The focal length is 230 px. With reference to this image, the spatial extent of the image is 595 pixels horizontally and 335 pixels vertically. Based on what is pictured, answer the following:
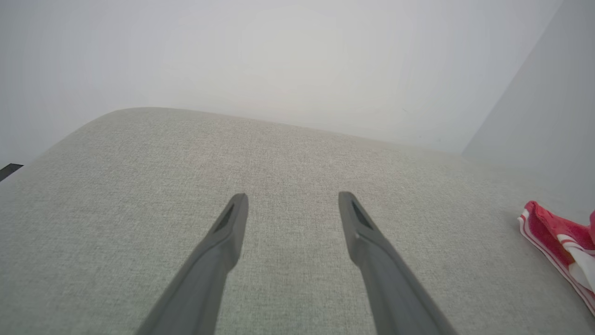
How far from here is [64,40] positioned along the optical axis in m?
0.501

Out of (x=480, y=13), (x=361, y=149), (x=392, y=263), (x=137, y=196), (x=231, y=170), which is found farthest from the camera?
(x=480, y=13)

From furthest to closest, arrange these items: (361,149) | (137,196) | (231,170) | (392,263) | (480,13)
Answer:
(480,13) > (361,149) > (231,170) > (137,196) > (392,263)

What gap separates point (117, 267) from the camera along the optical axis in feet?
0.534

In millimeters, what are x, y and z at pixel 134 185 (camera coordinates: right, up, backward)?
(-168, -27, -232)

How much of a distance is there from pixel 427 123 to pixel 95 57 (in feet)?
2.892

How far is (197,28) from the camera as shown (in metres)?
0.502

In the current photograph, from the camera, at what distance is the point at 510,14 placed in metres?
0.498

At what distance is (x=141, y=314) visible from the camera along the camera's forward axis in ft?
0.465

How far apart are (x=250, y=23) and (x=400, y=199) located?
1.553 ft

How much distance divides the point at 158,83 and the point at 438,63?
0.701 metres

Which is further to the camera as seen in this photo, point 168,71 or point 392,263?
point 168,71

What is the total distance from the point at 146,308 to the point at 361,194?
22.2 centimetres

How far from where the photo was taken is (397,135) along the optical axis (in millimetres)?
670

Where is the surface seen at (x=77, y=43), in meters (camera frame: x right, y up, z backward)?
(-0.513, 0.272, -0.506)

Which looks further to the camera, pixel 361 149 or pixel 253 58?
pixel 253 58

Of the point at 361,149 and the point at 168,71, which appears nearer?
the point at 361,149

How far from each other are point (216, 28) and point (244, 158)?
14.76 inches

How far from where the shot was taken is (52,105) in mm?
587

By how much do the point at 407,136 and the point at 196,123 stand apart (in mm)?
578

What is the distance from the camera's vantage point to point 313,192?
26.0 cm

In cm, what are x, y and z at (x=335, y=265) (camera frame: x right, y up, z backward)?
(3.3, -8.9, -19.1)

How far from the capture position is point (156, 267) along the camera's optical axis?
0.167 m
